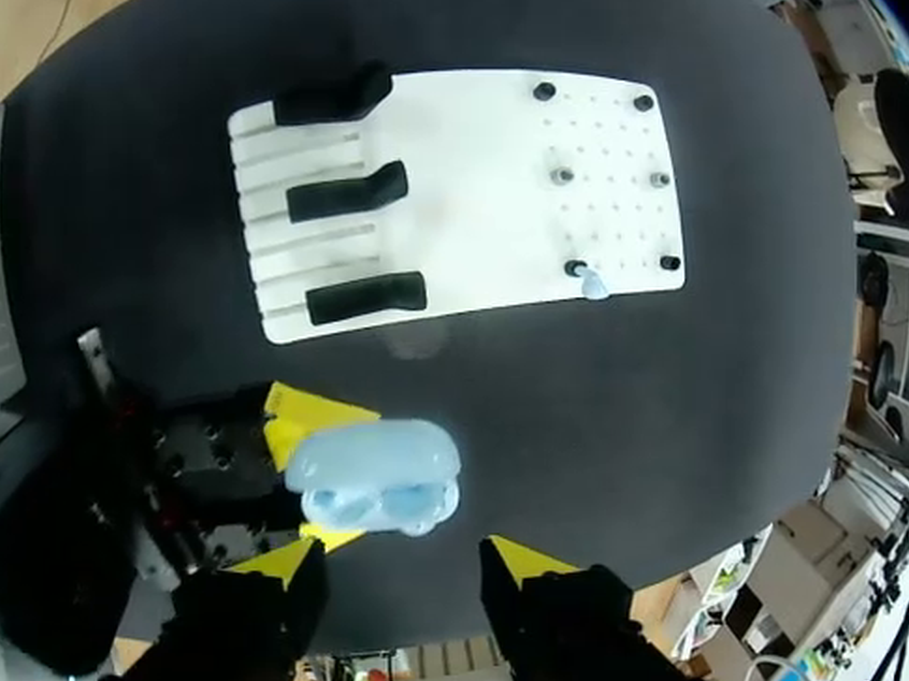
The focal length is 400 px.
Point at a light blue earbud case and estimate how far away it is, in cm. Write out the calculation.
Pixel: (388, 479)
Edge pixels: (285, 478), (457, 478)
Size in the image = 457 - 285 = 172 px
True size ≈ 4.7 cm
Distance = focal length · true size / size in the image = 400 · 4.7 / 172 = 10.9 cm
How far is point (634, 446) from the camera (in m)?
0.290
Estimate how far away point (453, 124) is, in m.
0.195
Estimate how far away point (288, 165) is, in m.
0.197
